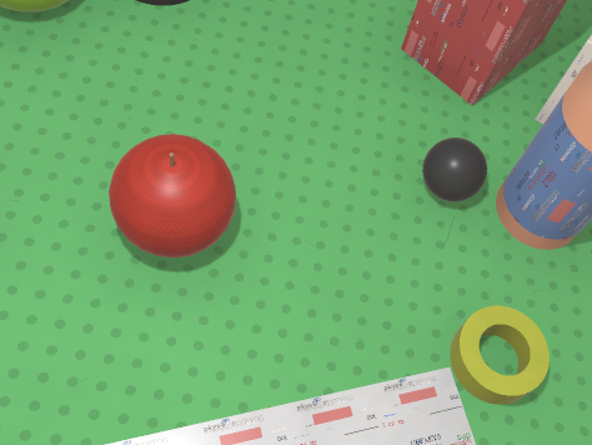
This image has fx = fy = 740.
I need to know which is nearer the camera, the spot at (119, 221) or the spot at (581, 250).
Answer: The spot at (119, 221)
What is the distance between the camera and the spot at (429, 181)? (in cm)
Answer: 47.9 centimetres
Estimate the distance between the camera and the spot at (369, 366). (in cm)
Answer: 43.5 centimetres
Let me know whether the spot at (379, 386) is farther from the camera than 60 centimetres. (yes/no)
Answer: No
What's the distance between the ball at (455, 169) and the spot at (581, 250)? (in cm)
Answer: 11.1 centimetres
